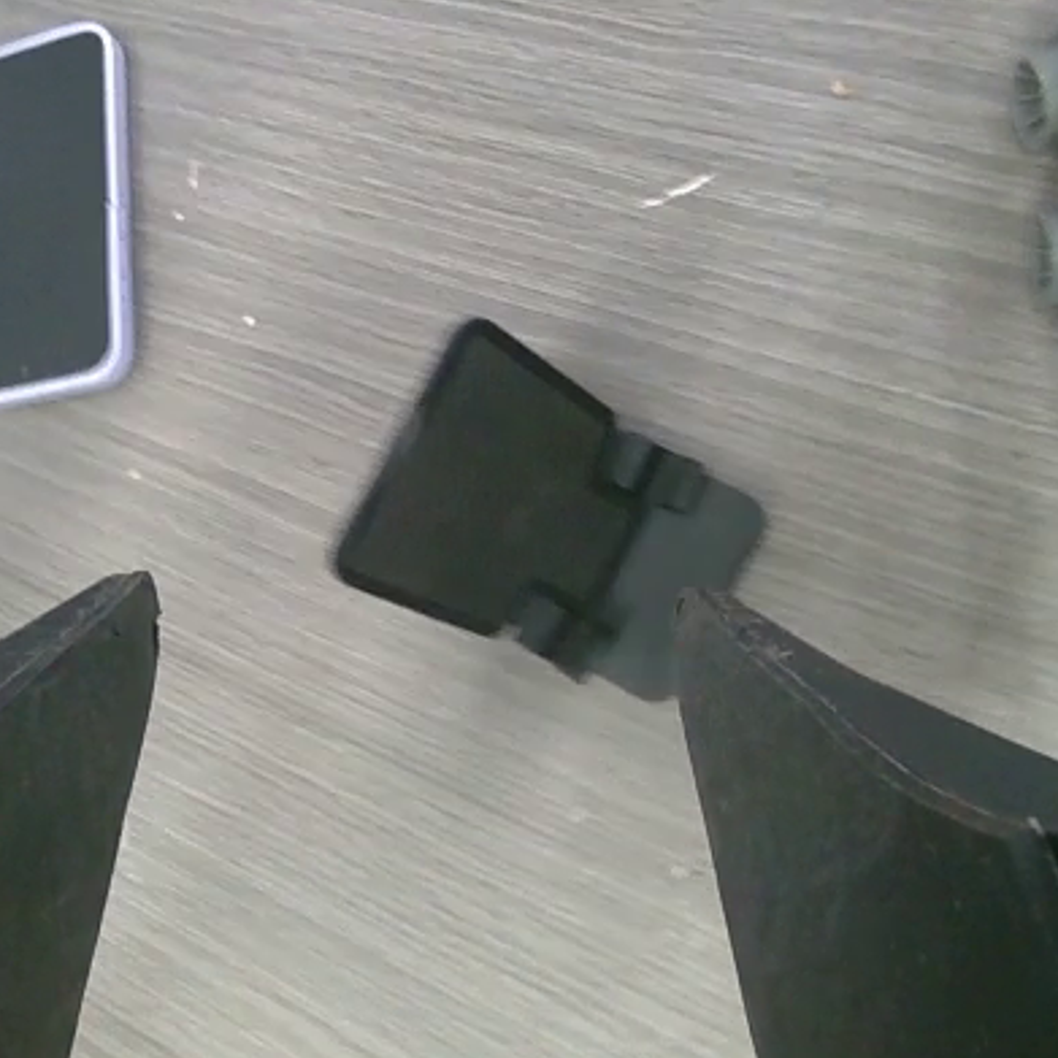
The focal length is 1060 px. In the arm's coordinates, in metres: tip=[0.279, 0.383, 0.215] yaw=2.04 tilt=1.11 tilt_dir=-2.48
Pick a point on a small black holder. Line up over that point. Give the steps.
Small black holder: pixel (518, 515)
Spot straight below the gripper: (634, 660)
Offset right in the picture ≈ -0.021 m
Offset up in the picture ≈ 0.035 m
Picture right, in the arm's axes = (cos(yaw), sin(yaw)) = (cos(2.04), sin(2.04)) = (-0.452, 0.892)
Picture up, in the arm's axes = (-sin(yaw), cos(yaw)) = (-0.892, -0.452)
Move = offset right * picture right + offset up * picture up = -0.021 * (-0.452, 0.892) + 0.035 * (-0.892, -0.452) = (-0.022, -0.035) m
Goal = tip + move = (0.279, 0.383) + (-0.022, -0.035) = (0.257, 0.348) m
Length of the move = sqrt((-0.022)^2 + (-0.035)^2) = 0.041 m
Lined up already (within 0.02 m)? 0.041 >= 0.02, so no
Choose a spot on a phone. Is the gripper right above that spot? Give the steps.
Phone: pixel (41, 139)
Spot straight below the gripper: (634, 660)
Offset right in the picture ≈ -0.231 m
Offset up in the picture ≈ 0.208 m
Picture right, in the arm's axes = (cos(yaw), sin(yaw)) = (cos(2.04), sin(2.04)) = (-0.452, 0.892)
Picture up, in the arm's axes = (-sin(yaw), cos(yaw)) = (-0.892, -0.452)
Move = offset right * picture right + offset up * picture up = -0.231 * (-0.452, 0.892) + 0.208 * (-0.892, -0.452) = (-0.081, -0.300) m
Goal = tip + move = (0.279, 0.383) + (-0.081, -0.300) = (0.198, 0.083) m
Length of the move = sqrt((-0.081)^2 + (-0.300)^2) = 0.311 m
Lined up (within 0.02 m)? 0.311 >= 0.02, so no
